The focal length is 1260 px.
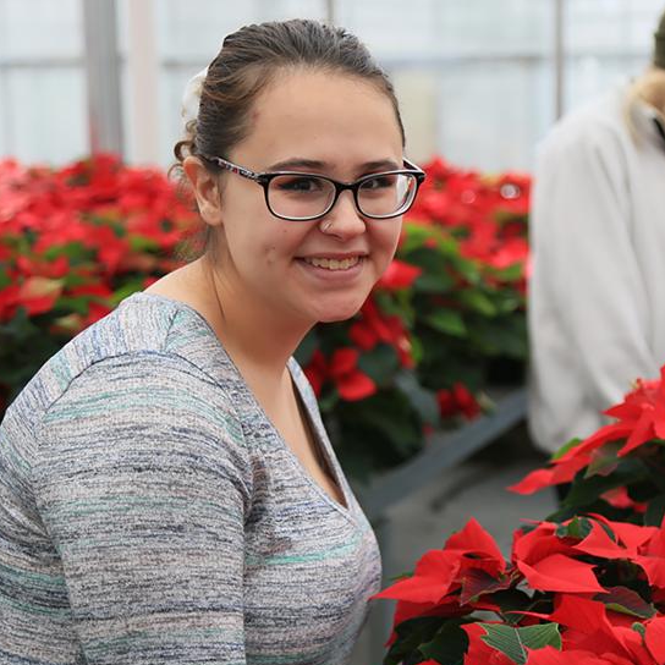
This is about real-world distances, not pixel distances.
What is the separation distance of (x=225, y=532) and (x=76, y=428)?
170mm

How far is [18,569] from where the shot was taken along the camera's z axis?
1249 millimetres

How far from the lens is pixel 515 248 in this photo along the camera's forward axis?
4.03 m

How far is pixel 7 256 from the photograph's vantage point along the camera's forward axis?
2.89 metres

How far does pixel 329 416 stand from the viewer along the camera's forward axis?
9.78 ft

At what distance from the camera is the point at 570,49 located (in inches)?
347

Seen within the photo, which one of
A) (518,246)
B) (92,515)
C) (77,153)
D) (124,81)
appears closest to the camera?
(92,515)

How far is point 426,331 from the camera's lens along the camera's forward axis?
3.49 m

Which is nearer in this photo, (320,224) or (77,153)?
(320,224)

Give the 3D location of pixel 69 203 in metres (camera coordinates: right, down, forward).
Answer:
(-0.89, -0.44, 4.26)

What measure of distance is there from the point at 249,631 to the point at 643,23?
837 cm

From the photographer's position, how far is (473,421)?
11.6ft

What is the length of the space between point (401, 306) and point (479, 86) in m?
6.33

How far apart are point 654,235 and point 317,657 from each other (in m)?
1.58

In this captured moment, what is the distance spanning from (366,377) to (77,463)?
1706 mm

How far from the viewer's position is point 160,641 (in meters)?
1.14

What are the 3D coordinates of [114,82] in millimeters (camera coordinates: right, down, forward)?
(-1334, -1528, 7683)

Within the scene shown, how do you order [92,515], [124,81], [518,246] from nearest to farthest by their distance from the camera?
[92,515], [518,246], [124,81]

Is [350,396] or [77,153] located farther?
[77,153]

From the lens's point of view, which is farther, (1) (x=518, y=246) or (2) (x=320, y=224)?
(1) (x=518, y=246)

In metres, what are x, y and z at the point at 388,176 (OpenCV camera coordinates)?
(0.06, -0.17, 1.34)

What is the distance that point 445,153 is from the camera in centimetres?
915

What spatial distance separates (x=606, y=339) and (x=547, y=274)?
268mm
